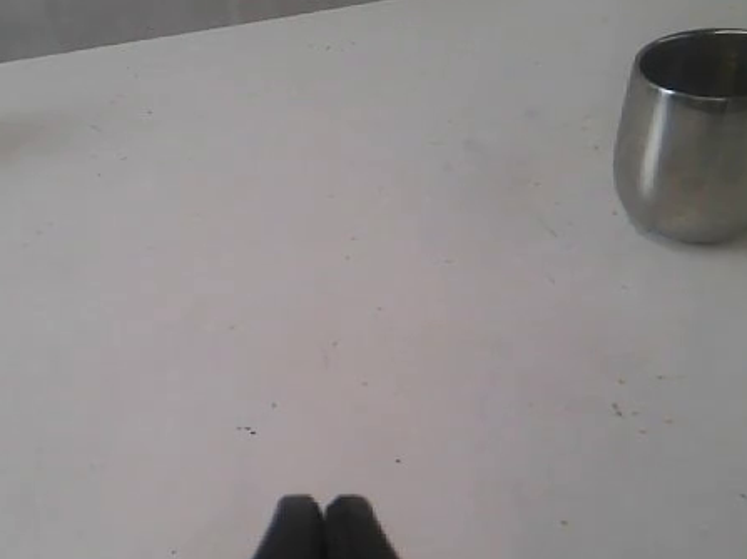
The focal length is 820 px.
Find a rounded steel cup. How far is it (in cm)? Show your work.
Location: (711, 132)
Edges: (690, 243), (729, 29)
Size in the image = √((729 - 690)² + (243 - 29)²) = 218 px
Actual size ≈ 9.7 cm
Distance from the camera = focal length · actual size / size in the image = 820 · 9.7 / 218 = 36.5 cm
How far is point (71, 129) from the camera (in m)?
0.577
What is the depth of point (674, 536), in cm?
25.8
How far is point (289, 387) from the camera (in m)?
0.336
